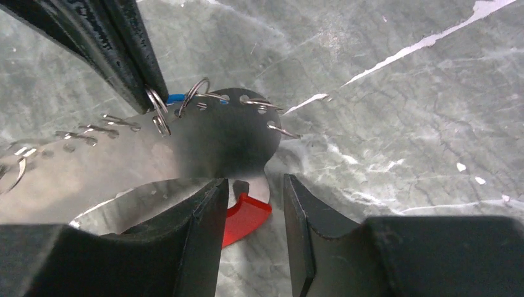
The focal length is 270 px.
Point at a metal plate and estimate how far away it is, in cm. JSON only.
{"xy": [220, 145], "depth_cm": 14.0}
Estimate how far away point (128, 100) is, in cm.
10.3
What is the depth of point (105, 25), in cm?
8.0
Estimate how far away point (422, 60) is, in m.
0.151
